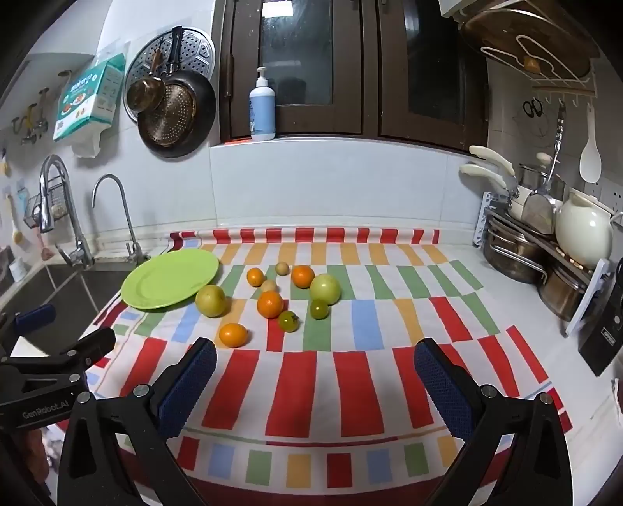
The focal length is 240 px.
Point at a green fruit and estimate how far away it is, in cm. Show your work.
Position in the image: (325, 289)
Endpoints: (311, 283), (340, 293)
Size in the image = √((340 − 311)² + (293 − 283)²) = 31 px
Physical size ≈ 4.8 cm
Depth = focal length × physical size ÷ size in the image = 240 × 4.8 ÷ 31 = 37.2 cm
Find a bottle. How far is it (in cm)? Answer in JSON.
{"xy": [263, 95], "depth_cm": 43.1}
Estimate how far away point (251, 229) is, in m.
0.566
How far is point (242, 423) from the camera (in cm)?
20.5
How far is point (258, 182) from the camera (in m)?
0.534
